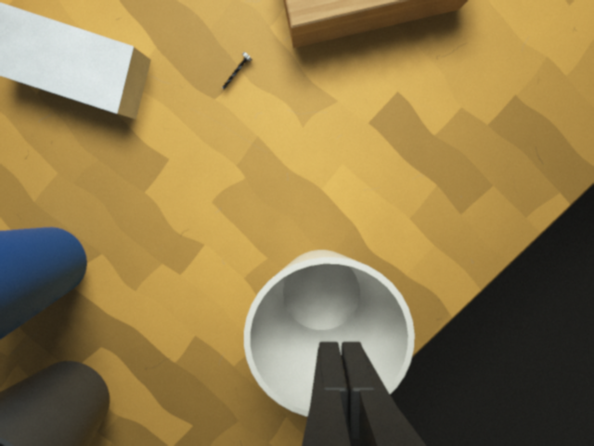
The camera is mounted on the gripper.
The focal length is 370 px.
[request] closer one? the surface at (574, 345) / the bolt seen at (238, 69)
[reply] The surface at (574, 345) and the bolt seen at (238, 69) differ in depth, and the closer of them is the bolt seen at (238, 69).
[request] closer one? the surface at (329, 21) / the surface at (304, 185)
[reply] The surface at (329, 21) and the surface at (304, 185) differ in depth, and the closer of them is the surface at (329, 21).
[request] closer one? the surface at (591, 437) / the surface at (459, 111)
[reply] The surface at (591, 437) and the surface at (459, 111) differ in depth, and the closer of them is the surface at (459, 111).
[request] Compute the depth of the cup seen at (324, 317) in camera coordinates. No need to be exact.
[reply] Looking through the camera, the cup seen at (324, 317) is about 26 cm away.
[request] I want to know how far the block seen at (71, 61) is from the camera. No need to be exact.
[reply] From the lens, the block seen at (71, 61) is about 22 cm away.
